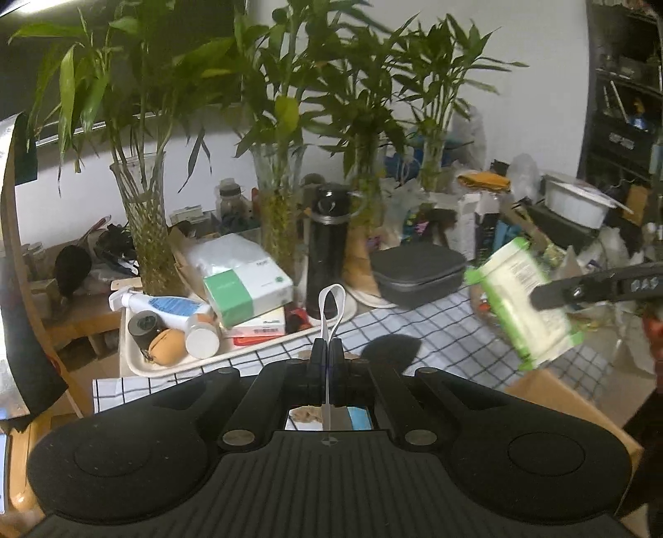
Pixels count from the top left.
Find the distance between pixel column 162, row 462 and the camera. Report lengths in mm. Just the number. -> 47
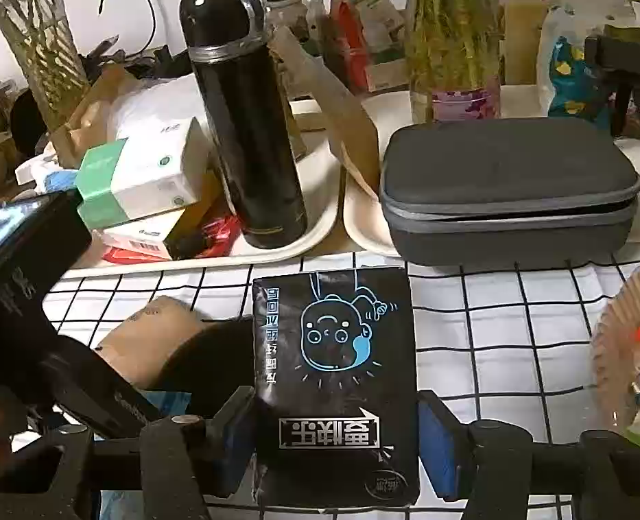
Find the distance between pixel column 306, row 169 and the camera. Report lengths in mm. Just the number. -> 547
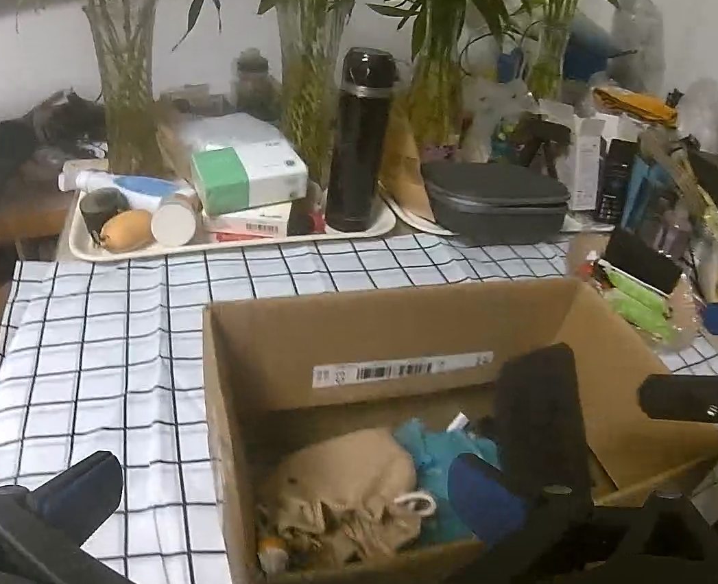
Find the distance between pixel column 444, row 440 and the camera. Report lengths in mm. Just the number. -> 297
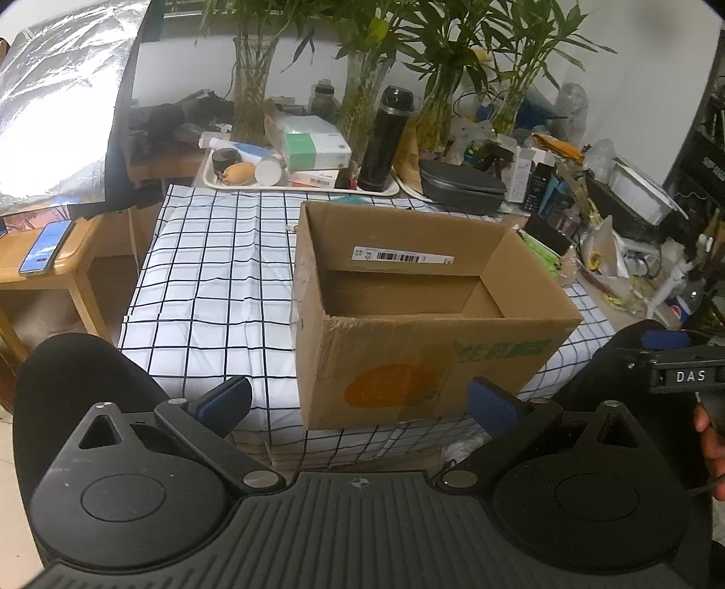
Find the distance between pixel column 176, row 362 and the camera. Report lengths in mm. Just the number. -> 330
